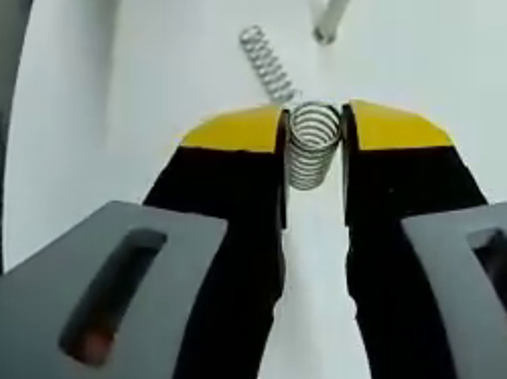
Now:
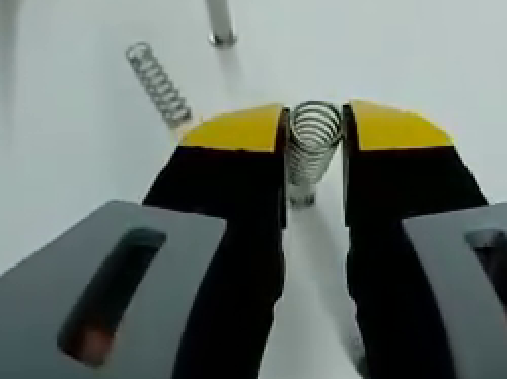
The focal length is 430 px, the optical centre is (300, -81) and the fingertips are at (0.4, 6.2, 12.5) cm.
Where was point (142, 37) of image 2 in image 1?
[256, 22]
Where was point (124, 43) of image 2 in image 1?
[238, 26]
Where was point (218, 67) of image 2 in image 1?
[316, 59]
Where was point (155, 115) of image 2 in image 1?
[260, 92]
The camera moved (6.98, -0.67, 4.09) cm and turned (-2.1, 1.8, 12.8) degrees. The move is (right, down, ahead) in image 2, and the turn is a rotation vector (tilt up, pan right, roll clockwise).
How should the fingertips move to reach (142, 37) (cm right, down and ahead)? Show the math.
Same point in image 1: (256, 22)
Lens distortion: too large to triangulate
Estimated depth ≈ 24.3 cm
Right of the camera ≈ -9.6 cm
Down from the camera ≈ 7.2 cm
Offset = (right, down, depth) − fingertips = (-9.6, 7.2, 24.3) − (0.4, 6.2, 12.5) = (-10.0, 1.0, 11.8) cm
Would the fingertips close on that exact spot? no
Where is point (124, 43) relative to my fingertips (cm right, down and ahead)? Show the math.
Same point in image 1: (238, 26)
Lens distortion: too large to triangulate
Estimated depth ≈ 23.8 cm
Right of the camera ≈ -10.7 cm
Down from the camera ≈ 7.5 cm
Offset = (right, down, depth) − fingertips = (-10.7, 7.5, 23.8) − (0.4, 6.2, 12.5) = (-11.1, 1.3, 11.3) cm
Would the fingertips close on that exact spot? no
